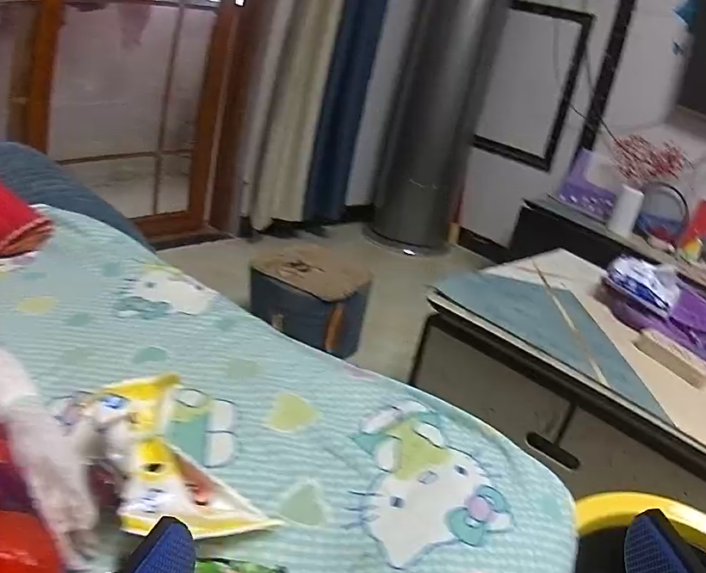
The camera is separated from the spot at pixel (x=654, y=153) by 181 cm.
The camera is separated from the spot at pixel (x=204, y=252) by 204 cm.
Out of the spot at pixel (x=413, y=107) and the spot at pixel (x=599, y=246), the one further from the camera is the spot at pixel (x=413, y=107).
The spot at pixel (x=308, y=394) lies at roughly 34 cm from the camera.
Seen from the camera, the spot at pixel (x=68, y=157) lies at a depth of 171 cm.
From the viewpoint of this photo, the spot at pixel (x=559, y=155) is 227 cm away.
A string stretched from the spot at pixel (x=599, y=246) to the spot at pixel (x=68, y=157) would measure 196 cm.
